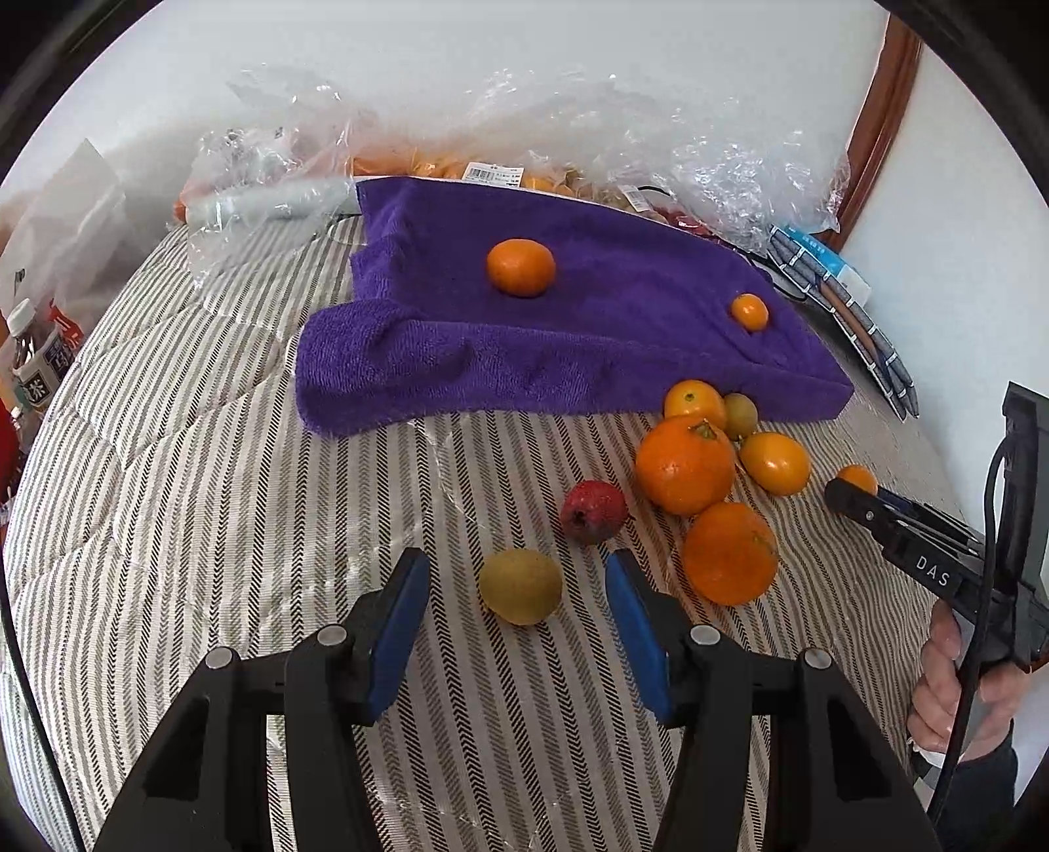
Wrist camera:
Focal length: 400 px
Prompt: Does nudging the orange at pixel 730,560 toward the left edge of the picture mean closing in on the yellow-green fruit at pixel 518,584 sideways?
[A] no
[B] yes
Response: B

Prompt: Does the orange at pixel 730,560 lie within pixel columns width / 2 to width?
[A] no
[B] yes
Response: B

